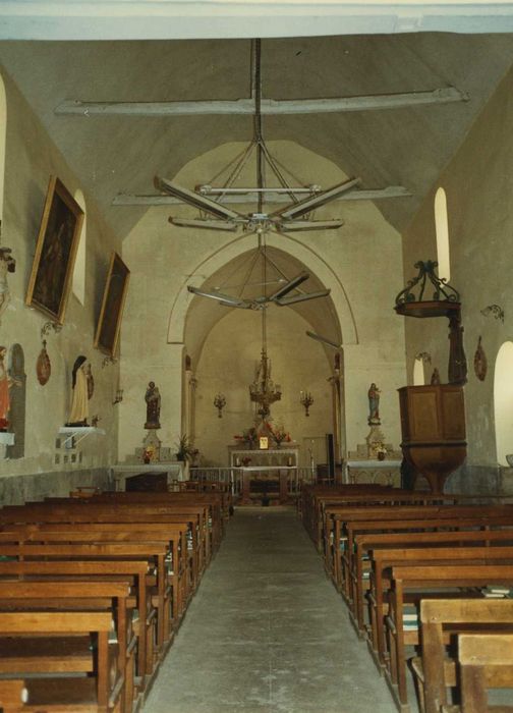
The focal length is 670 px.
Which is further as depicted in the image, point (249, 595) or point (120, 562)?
point (249, 595)

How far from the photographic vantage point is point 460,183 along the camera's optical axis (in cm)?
1184

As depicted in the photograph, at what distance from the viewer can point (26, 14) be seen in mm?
3115

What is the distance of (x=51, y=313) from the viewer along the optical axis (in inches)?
408

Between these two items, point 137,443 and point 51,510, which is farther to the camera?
point 137,443

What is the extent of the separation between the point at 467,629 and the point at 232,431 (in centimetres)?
2001

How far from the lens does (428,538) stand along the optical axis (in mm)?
4902

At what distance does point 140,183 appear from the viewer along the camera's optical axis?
15305 mm

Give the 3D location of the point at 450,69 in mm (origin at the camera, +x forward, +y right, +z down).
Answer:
(10359, 2990, -4419)

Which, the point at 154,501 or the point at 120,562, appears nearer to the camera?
the point at 120,562

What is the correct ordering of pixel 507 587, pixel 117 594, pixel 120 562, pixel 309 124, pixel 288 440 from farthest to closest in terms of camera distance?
pixel 288 440 > pixel 309 124 > pixel 507 587 > pixel 120 562 > pixel 117 594

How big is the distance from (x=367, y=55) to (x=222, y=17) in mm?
9577

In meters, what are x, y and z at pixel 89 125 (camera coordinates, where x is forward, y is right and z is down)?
(11.77, -2.93, -4.04)

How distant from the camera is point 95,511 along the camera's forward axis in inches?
278

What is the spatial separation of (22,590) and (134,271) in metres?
14.3

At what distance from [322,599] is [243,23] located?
4.93 metres

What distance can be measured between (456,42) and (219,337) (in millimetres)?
15331

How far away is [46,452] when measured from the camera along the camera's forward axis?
10.8 metres

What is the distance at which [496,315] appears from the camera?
991 centimetres

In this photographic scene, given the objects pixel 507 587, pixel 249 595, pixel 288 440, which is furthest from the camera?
pixel 288 440

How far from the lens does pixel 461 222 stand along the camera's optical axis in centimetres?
1178

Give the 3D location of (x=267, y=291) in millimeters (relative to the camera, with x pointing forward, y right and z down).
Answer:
(21297, 339, -2049)

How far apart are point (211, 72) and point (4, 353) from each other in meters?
7.88
